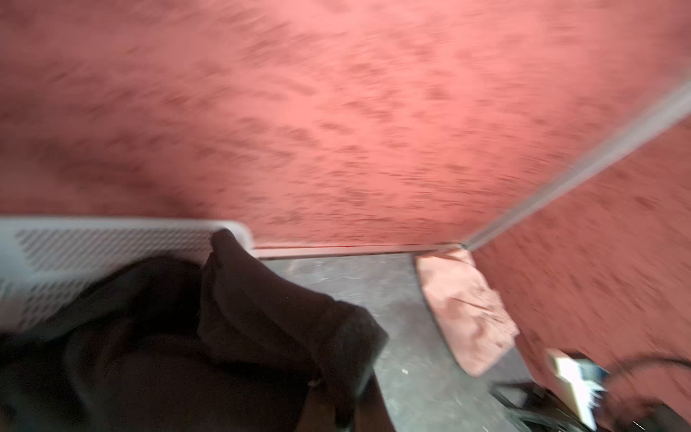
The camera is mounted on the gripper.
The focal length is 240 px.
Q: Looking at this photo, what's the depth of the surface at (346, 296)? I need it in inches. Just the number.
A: 23.8
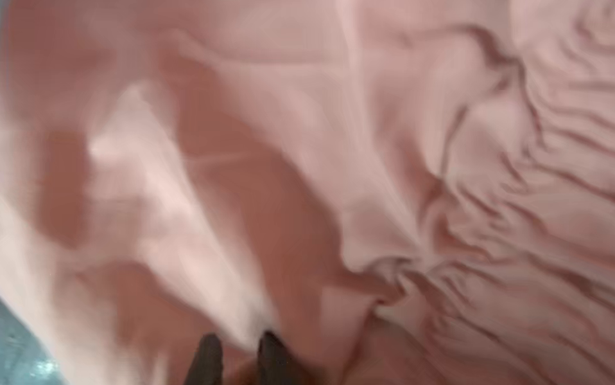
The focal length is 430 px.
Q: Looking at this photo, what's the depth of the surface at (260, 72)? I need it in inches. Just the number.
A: 4.9
